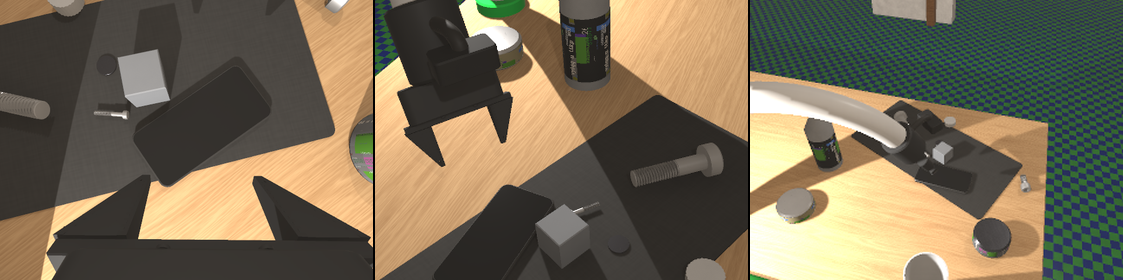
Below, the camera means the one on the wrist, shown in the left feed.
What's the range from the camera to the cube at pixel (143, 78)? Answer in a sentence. I'd say 16.2 cm.
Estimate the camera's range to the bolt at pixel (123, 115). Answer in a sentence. I'd estimate 19.0 cm.
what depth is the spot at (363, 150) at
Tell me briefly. 17.8 cm.
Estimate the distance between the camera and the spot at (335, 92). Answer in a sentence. The depth is 20.2 cm.
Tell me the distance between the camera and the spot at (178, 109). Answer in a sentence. It's about 19.1 cm away.
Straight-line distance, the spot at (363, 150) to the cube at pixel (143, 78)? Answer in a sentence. I'd say 23.1 cm.
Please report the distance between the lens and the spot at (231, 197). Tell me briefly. Maybe 19.4 cm.
